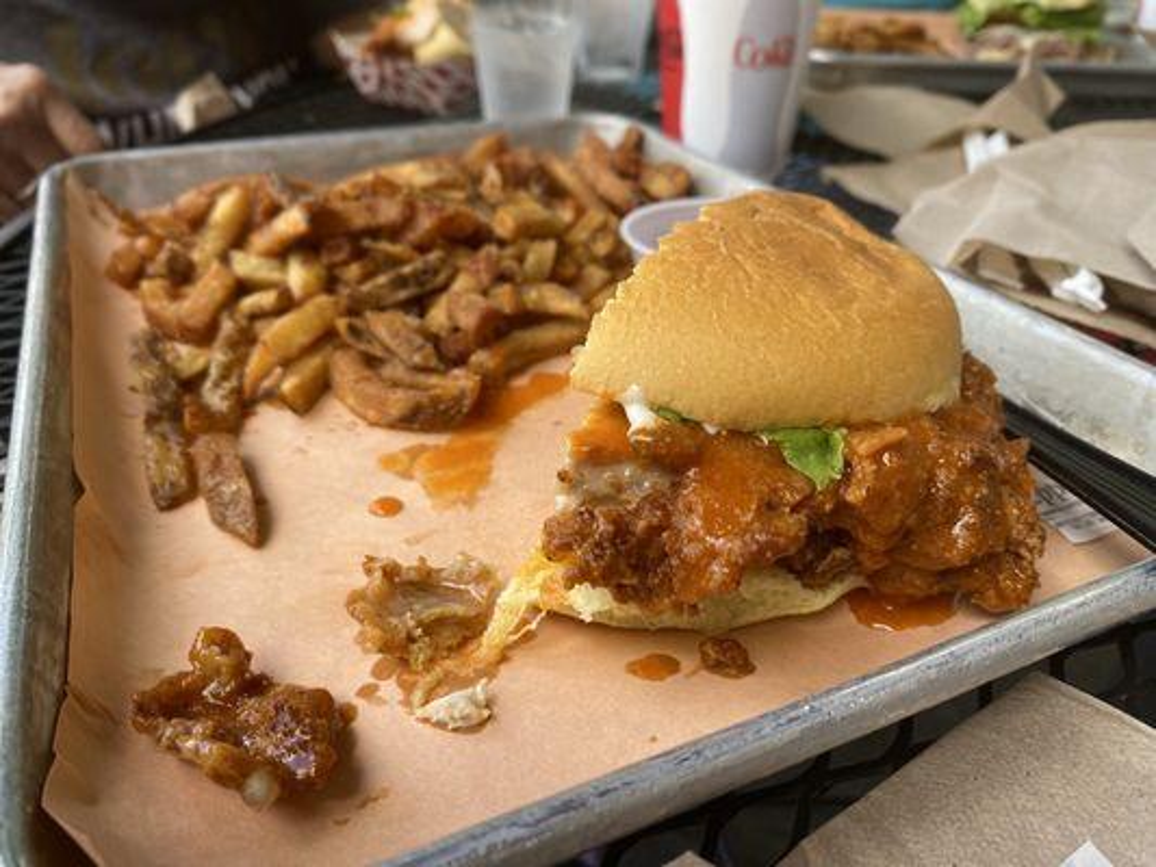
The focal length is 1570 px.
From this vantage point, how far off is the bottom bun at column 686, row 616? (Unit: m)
approx. 0.437m
